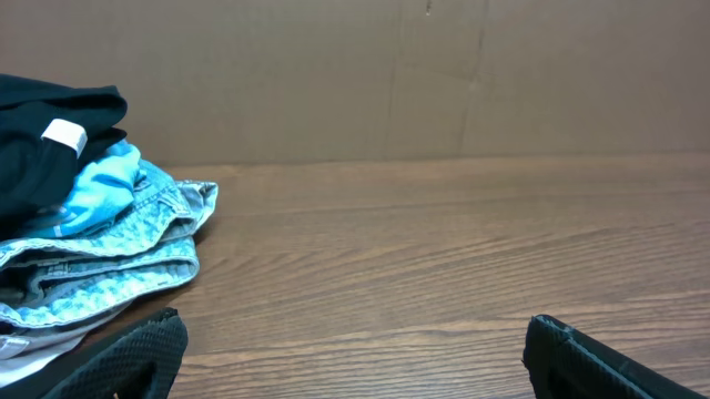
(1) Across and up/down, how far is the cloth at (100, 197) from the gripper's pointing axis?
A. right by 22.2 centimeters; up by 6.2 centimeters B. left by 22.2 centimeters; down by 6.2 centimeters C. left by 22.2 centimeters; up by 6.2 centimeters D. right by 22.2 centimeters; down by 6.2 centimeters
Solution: B
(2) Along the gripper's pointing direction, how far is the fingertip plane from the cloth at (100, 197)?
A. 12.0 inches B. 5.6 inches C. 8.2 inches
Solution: C
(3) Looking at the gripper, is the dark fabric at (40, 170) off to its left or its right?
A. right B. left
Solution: B
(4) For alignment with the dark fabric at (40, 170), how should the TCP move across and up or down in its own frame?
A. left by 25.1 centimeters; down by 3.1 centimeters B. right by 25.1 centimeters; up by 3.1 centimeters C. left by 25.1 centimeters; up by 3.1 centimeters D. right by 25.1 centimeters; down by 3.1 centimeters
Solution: A
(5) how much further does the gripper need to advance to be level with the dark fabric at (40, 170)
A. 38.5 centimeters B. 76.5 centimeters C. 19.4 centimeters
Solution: C
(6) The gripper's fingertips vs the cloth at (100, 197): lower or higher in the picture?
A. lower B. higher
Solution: A
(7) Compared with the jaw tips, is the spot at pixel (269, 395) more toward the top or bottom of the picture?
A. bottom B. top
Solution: A
